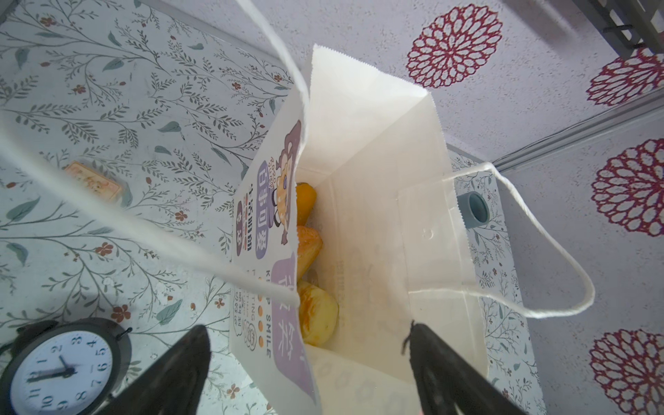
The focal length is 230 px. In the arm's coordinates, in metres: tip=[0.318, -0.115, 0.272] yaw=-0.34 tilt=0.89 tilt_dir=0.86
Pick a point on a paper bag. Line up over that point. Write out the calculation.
Paper bag: at (358, 126)
Where the gripper would land: (297, 334)
Error right in the picture ≈ 0.081 m
Error up in the picture ≈ 0.164 m
Picture right, in the arm's axes = (cos(yaw), sin(yaw)) = (cos(-0.34), sin(-0.34)) = (0.943, -0.333)
Picture up, in the arm's axes = (-sin(yaw), cos(yaw)) = (0.333, 0.943)
Move = error right × picture right + error up × picture up = 0.081 × (0.943, -0.333) + 0.164 × (0.333, 0.943) = (0.131, 0.128) m
New position = tip + move = (0.318, -0.115) + (0.131, 0.128) = (0.449, 0.013) m
Distance to move = √(0.131² + 0.128²) = 0.183 m
Lined up to begin with (within 0.02 m)? 0.183 ≥ 0.02, so no
